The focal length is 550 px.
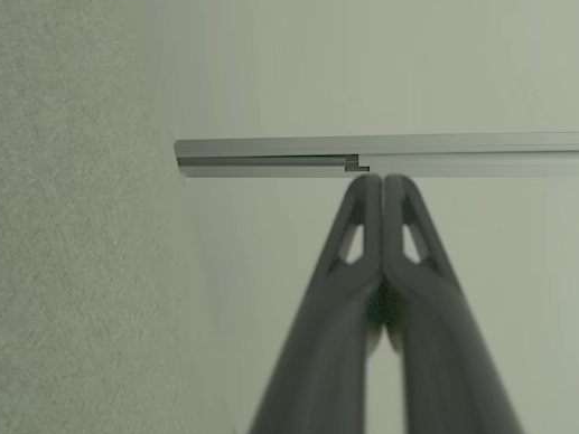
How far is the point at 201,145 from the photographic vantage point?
0.795 m

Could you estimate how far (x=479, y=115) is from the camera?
700 millimetres

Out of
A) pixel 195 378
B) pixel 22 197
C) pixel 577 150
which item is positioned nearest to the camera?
pixel 22 197

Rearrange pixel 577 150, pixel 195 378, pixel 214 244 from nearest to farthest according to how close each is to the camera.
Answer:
pixel 195 378, pixel 577 150, pixel 214 244

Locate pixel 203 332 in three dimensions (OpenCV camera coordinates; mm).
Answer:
(-68, 95, 492)

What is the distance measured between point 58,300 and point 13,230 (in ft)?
0.152

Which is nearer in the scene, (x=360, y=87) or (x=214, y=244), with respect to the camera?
(x=360, y=87)

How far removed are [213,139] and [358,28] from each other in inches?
10.06

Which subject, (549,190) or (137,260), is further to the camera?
(549,190)

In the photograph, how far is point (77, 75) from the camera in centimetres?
31.1

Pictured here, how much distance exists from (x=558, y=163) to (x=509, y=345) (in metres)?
0.346

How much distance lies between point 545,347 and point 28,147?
34.26 inches

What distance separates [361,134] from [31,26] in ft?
1.708

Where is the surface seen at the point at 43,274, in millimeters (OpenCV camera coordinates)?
(-110, 25, 281)

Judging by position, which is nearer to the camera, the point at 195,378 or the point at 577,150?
the point at 195,378

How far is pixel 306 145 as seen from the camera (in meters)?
0.768

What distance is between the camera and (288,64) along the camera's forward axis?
708 mm

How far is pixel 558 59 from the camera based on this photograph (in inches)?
25.15

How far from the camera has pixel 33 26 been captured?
0.272m

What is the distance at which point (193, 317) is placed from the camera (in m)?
0.473

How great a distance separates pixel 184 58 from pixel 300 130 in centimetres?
17.4

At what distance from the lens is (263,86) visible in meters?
0.732

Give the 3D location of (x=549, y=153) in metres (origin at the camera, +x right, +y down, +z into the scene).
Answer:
(0.357, -0.085, 0.712)
